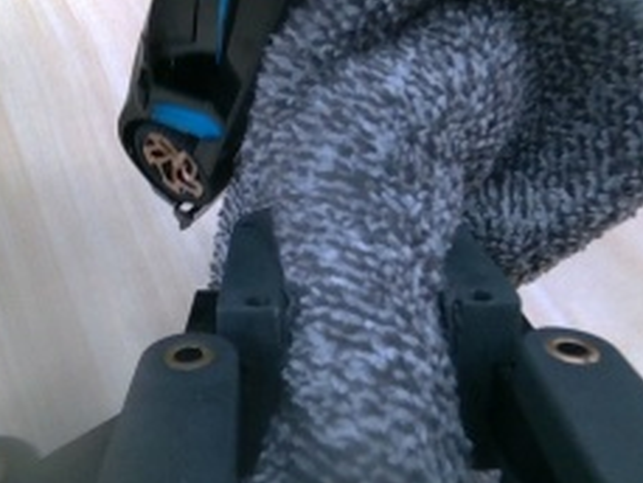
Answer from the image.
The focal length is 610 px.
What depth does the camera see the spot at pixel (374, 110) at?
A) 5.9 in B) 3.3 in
B) 3.3 in
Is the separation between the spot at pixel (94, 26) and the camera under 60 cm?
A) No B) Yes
B) Yes
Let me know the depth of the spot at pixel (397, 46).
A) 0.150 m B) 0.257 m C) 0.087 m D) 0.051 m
C) 0.087 m
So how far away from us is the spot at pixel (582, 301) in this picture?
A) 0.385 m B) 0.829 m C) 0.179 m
C) 0.179 m
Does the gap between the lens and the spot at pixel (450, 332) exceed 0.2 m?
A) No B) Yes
A) No
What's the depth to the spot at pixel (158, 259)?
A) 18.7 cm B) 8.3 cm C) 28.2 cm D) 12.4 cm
A) 18.7 cm
